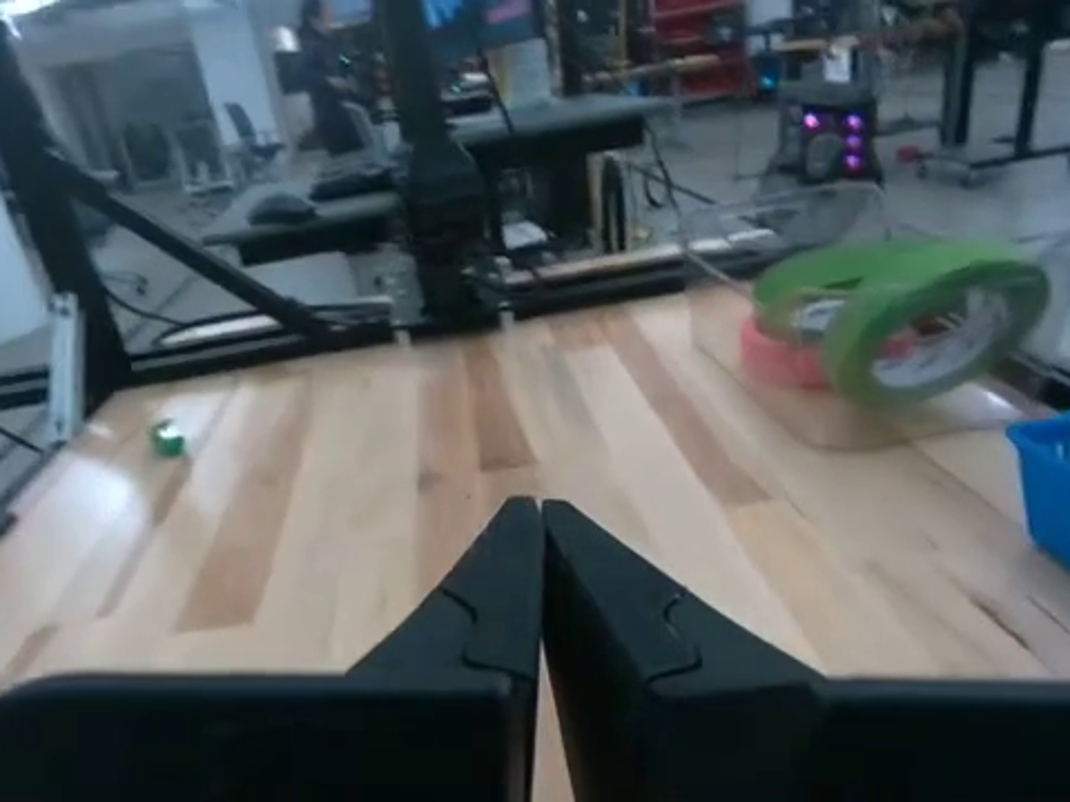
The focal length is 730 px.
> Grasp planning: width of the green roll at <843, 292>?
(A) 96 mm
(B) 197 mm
A
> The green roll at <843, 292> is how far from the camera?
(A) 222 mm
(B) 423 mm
B
